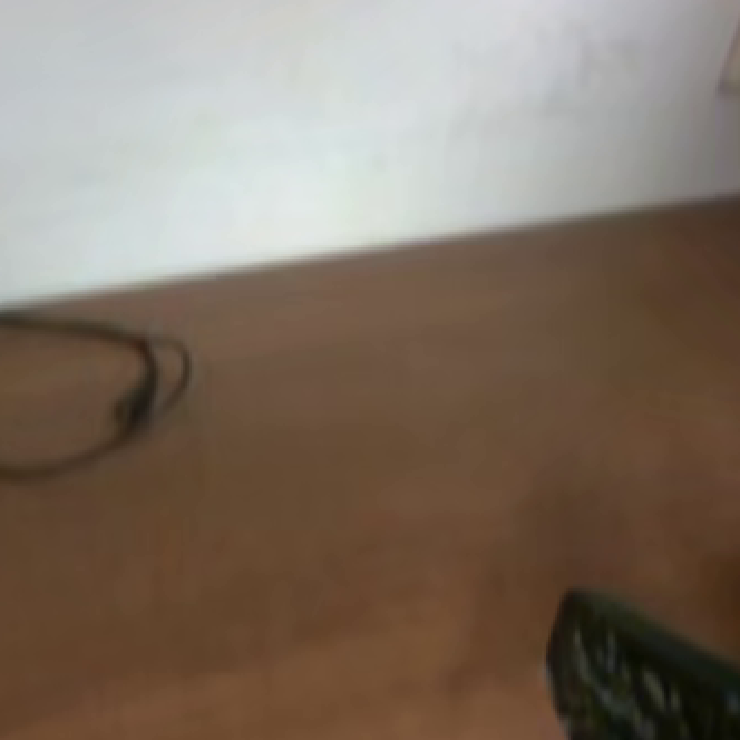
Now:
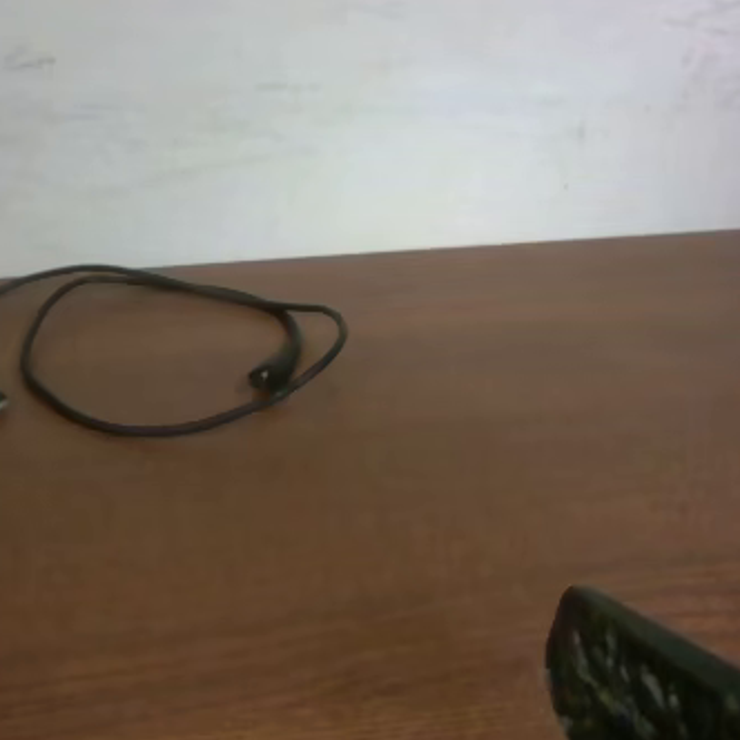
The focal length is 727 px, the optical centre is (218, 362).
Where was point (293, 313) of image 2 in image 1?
[150, 345]
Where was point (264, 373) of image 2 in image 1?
[126, 407]
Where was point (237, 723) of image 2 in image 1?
[120, 702]
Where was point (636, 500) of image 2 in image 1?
[411, 486]
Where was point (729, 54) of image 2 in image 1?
[495, 86]
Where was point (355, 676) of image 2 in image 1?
[203, 654]
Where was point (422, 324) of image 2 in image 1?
[259, 341]
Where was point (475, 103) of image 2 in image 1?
[293, 140]
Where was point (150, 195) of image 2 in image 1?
[15, 240]
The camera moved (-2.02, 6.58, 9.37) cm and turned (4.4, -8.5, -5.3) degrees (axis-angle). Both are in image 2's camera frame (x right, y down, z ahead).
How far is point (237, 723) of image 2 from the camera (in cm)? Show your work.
Match in image 1: (120, 702)
Lens distortion: small
Without the rotation = (120, 702) rotated by (-4.4, 8.5, 5.3) degrees = (192, 762)
Parallax in x = 192 - 237 = -45 px
Pixels from centre = 192 - 218 = -26 px
Depth = (focal length * move right - pixels from centre * move ahead) / parallax = (727 * (-2.02) - (-26) * 9.37) / (-45) = (-1468.54 - (-243.62)) / (-45) = -1224.92 / (-45) = 27.2 cm
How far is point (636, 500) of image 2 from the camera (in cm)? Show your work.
Match in image 1: (411, 486)
Lens distortion: small
Without the rotation = (411, 486) rotated by (-4.4, 8.5, 5.3) degrees = (520, 576)
Parallax in x = 520 - 636 = -116 px
Pixels from centre = 520 - 218 = 302 px
Depth = (focal length * move right - pixels from centre * move ahead) / parallax = (727 * (-2.02) - 302 * 9.37) / (-116) = (-1468.54 - 2829.74) / (-116) = -4298.28 / (-116) = 37.1 cm
